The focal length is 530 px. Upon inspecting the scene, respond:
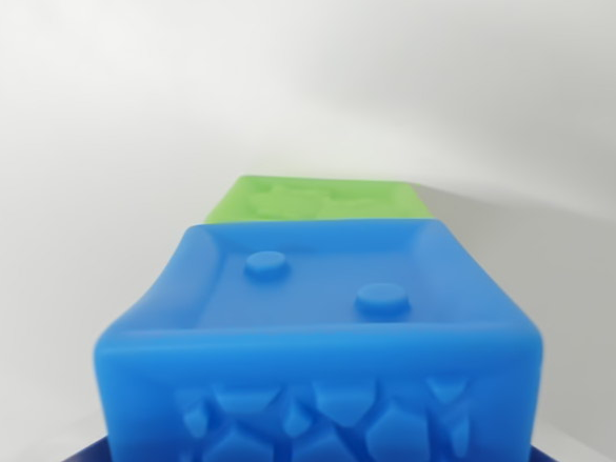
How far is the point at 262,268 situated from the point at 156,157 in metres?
0.091

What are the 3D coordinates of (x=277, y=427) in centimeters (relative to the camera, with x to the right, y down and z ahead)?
(-0.4, 2.6, 7.1)

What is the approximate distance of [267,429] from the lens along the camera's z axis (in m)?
0.071

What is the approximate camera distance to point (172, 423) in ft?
0.232

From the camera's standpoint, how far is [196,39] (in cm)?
15.5

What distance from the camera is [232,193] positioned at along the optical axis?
145 mm

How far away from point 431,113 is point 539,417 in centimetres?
11.4

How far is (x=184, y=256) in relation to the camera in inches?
3.75

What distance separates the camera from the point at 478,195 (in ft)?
0.541

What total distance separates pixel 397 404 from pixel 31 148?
143 millimetres

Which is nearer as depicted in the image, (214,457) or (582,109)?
(214,457)

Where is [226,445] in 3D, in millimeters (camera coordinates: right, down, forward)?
(-11, 28, 71)

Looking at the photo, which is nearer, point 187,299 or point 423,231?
point 187,299

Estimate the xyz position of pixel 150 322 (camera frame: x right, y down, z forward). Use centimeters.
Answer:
(-2.1, 1.2, 7.3)

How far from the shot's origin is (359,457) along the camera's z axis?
0.072 meters

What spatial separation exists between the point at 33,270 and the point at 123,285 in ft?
0.095

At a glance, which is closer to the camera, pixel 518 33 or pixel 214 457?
pixel 214 457

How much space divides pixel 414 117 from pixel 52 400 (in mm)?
156

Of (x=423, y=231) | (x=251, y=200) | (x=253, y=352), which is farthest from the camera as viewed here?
(x=251, y=200)

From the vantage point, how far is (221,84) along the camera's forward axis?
6.24 inches

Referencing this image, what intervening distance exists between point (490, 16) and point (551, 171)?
5.0 cm

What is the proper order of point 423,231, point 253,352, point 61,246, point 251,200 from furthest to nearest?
point 61,246
point 251,200
point 423,231
point 253,352

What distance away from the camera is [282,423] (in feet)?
0.230
